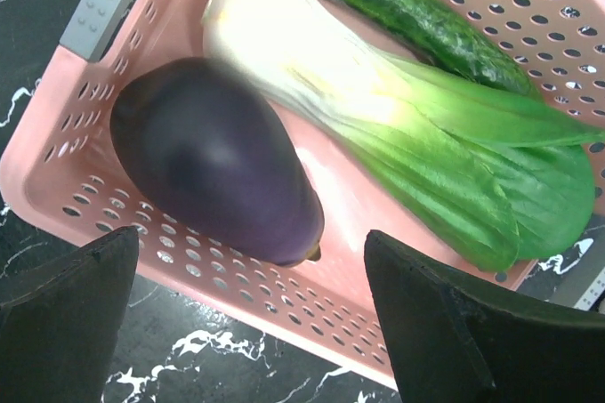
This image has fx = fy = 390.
**In this wrist-cam shot, is the pink basket seen at (69, 191) on the left or the right side of the fingers?**
Hmm, left.

**left shift needed to align gripper with the bok choy seen at (465, 147)? (yes/no)**
No.

**In this image, is the cucumber seen at (394, 2) less than 10 inches from the tips of the fingers? (yes/no)**
Yes.

**If the end effector travels 0.77 inches straight along where it's pointed, does it stop short of the dark purple eggplant seen at (205, 153)? (yes/no)**
Yes.

**How much farther forward along the gripper's pointing direction is the pink basket seen at (69, 191) than the fingertips (inches)?**
1.1 inches or so.

**How far forward along the tool axis does the bok choy seen at (465, 147) sit relative to the gripper's fingertips (inches)?**
Roughly 2.3 inches ahead of the tips.

**distance left right from fingers to the dark purple eggplant seen at (205, 153) (inches)?**
About 0.7 inches to the left, I think.

